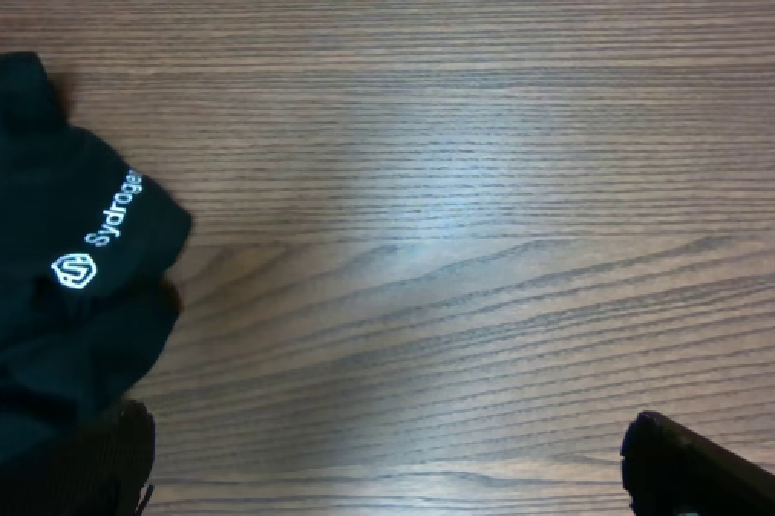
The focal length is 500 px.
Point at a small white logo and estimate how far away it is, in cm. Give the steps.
Location: (75, 268)
Endpoints: (58, 280), (92, 261)
Apparent span = sqrt((92 - 58)**2 + (280 - 261)**2) = 39 px
True span ~ 1.6 cm
Distance = focal length * true span / apparent span = 500 * 1.6 / 39 = 20.5 cm
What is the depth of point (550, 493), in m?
0.27
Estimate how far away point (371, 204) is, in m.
0.26
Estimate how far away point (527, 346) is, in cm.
27.0
